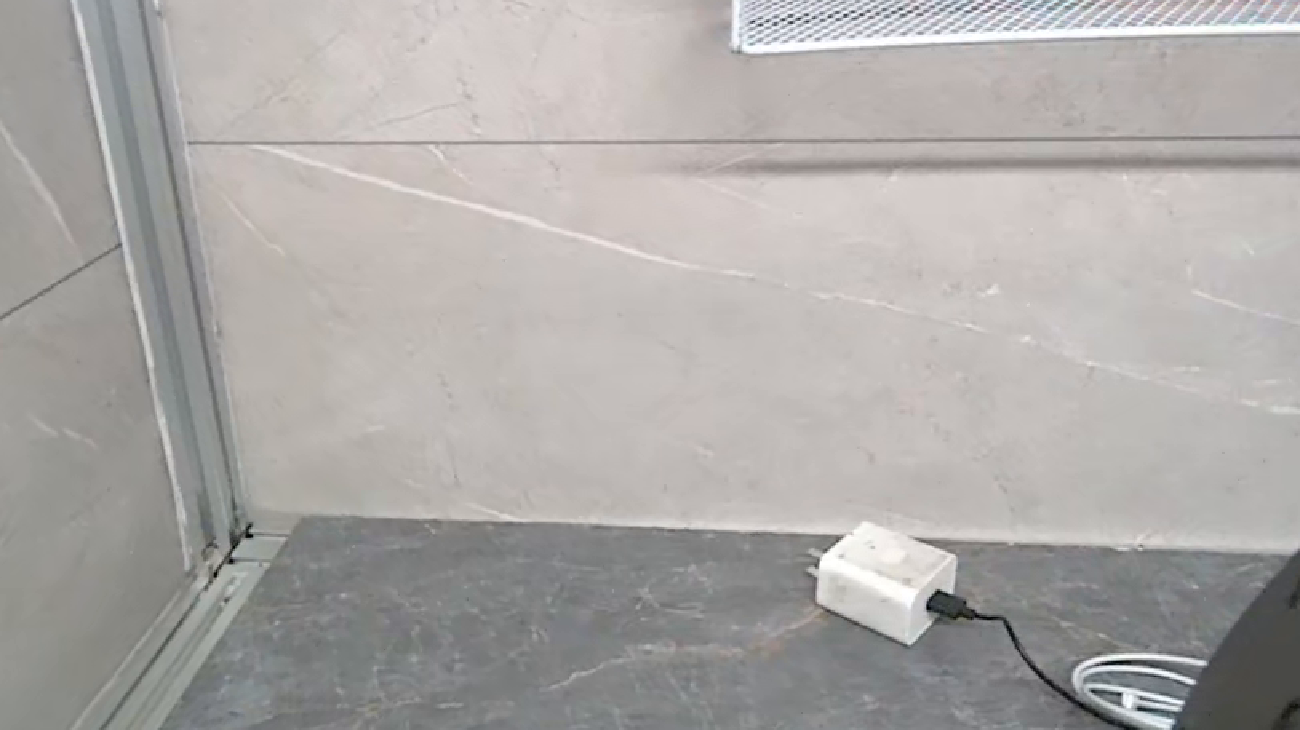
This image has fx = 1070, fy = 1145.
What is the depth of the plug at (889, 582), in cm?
54.4
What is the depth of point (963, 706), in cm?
53.1
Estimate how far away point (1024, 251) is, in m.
0.619
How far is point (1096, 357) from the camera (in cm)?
63.8
